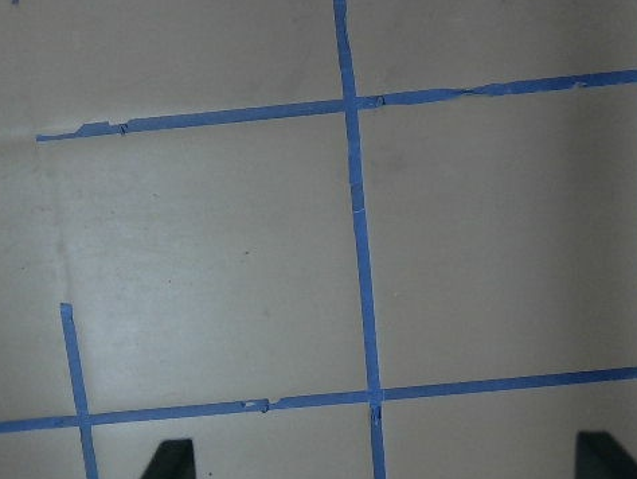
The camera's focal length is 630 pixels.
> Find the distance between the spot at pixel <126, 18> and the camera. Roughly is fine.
48 cm
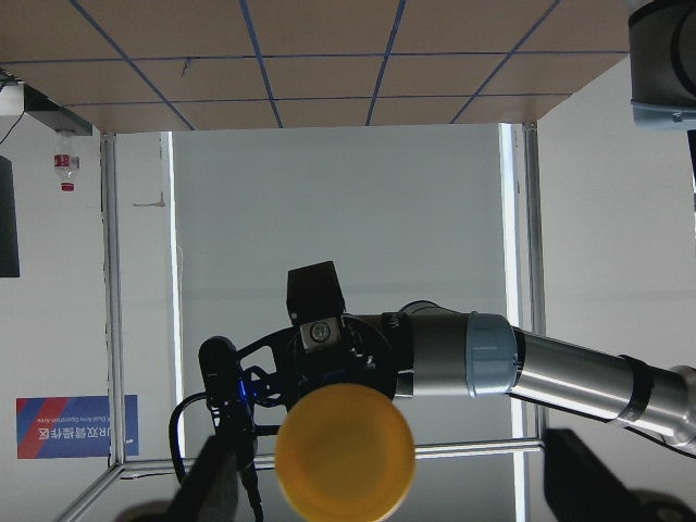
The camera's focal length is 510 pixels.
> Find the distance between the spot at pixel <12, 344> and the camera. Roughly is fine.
241 cm
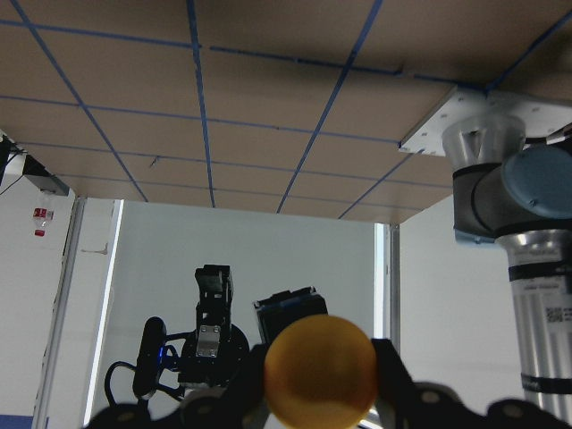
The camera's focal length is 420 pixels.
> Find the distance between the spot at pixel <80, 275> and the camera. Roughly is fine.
246 cm
